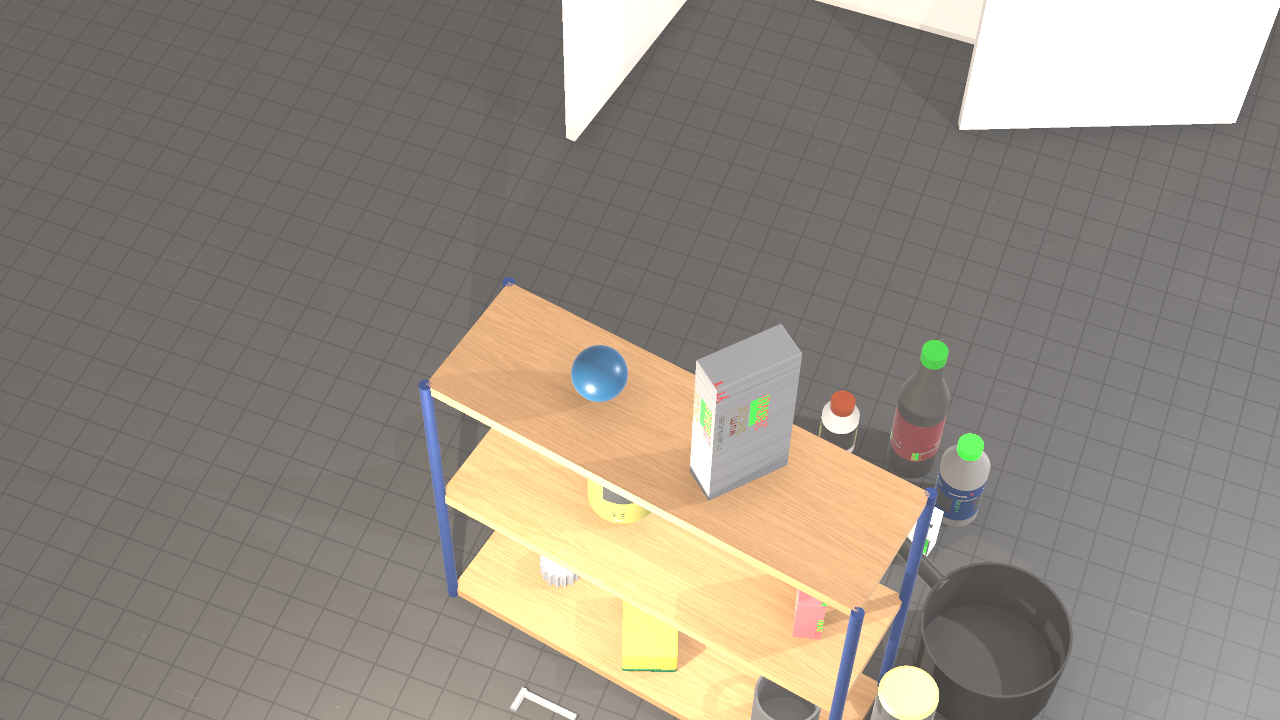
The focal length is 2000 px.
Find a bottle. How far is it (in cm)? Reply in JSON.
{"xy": [920, 415], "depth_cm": 234.8}
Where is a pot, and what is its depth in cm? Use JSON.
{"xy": [990, 639], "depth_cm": 233.1}
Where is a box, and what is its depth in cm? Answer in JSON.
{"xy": [744, 411], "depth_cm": 183.0}
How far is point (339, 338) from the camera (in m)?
2.573
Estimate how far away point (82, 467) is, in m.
2.458
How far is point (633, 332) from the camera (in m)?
2.584
